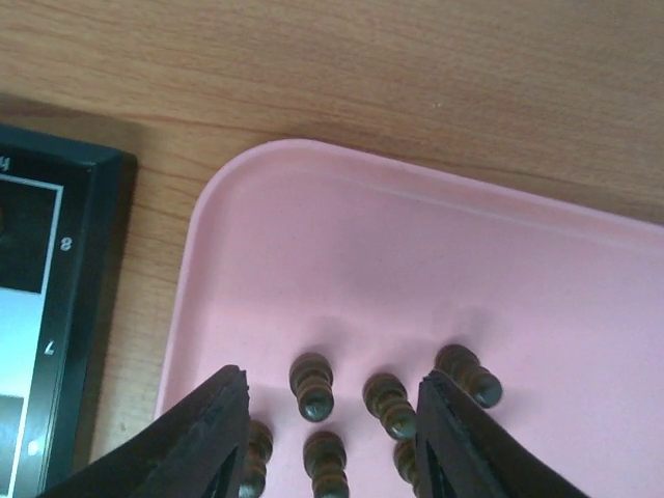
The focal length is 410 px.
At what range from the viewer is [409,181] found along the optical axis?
0.454 ft

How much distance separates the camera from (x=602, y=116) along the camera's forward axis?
15.4cm

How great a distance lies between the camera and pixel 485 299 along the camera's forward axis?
5.95 inches

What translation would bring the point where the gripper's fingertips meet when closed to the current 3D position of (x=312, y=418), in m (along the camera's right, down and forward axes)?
(-0.007, 0.017, 0.024)

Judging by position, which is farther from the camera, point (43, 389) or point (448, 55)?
point (448, 55)

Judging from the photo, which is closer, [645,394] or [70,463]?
[70,463]

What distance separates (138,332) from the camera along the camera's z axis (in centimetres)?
13.9

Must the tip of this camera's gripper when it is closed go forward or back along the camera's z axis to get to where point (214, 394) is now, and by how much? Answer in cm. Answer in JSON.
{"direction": "back", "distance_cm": 2.3}

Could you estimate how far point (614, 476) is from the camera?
16.4 centimetres

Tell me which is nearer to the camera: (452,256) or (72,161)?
(72,161)

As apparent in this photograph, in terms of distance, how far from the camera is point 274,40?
0.14 m

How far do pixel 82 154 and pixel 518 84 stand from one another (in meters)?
0.15

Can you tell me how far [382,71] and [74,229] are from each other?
0.369ft

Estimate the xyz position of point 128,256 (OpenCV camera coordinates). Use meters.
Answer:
(-0.069, 0.003, 0.137)

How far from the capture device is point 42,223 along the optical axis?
117 mm

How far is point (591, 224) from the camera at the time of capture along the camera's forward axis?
0.15 metres

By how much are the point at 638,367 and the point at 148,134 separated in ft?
0.67

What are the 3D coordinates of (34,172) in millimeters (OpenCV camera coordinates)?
(-86, -22, 116)

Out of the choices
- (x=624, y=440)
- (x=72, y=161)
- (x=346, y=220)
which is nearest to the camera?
(x=72, y=161)

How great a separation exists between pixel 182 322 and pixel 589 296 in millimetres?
150

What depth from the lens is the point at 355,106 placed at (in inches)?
5.62

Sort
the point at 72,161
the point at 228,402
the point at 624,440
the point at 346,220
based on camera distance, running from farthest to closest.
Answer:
the point at 624,440 > the point at 346,220 > the point at 72,161 > the point at 228,402

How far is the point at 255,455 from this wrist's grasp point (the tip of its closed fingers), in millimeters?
53

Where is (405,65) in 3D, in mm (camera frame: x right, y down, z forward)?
(26, -65, 144)

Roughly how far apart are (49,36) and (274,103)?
74 mm

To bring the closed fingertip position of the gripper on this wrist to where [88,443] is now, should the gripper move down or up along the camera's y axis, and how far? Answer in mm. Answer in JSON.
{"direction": "down", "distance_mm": 33}
